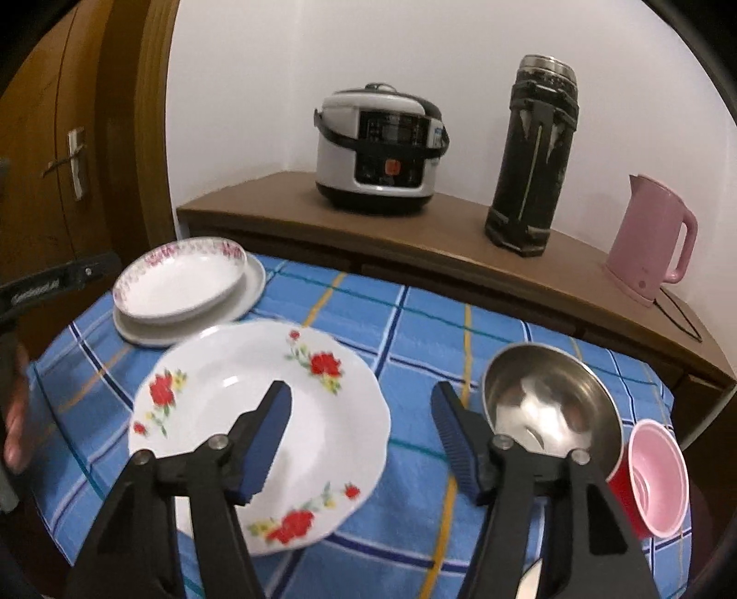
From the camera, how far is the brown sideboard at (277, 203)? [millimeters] 439
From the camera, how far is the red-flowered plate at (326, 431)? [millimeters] 174
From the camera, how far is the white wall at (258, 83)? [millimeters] 459
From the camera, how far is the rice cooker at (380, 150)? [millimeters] 343
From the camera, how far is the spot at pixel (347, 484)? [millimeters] 134
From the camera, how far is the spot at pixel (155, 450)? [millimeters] 127
